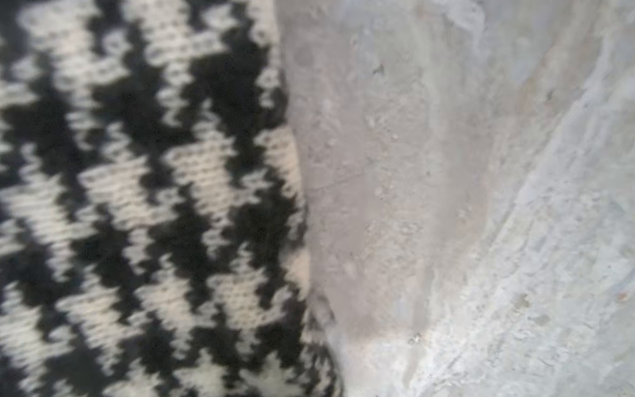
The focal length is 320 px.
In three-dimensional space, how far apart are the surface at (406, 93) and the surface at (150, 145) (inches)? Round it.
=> 3
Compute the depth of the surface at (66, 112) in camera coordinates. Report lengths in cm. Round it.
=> 7
